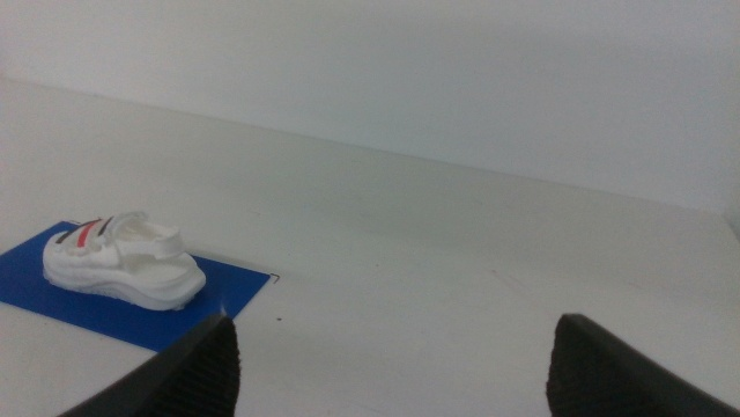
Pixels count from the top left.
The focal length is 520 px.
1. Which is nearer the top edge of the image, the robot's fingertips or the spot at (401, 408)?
The robot's fingertips.
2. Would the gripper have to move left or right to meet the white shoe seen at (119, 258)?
Left.
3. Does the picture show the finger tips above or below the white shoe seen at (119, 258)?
Below.
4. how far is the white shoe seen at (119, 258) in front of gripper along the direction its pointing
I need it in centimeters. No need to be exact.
22 centimetres.
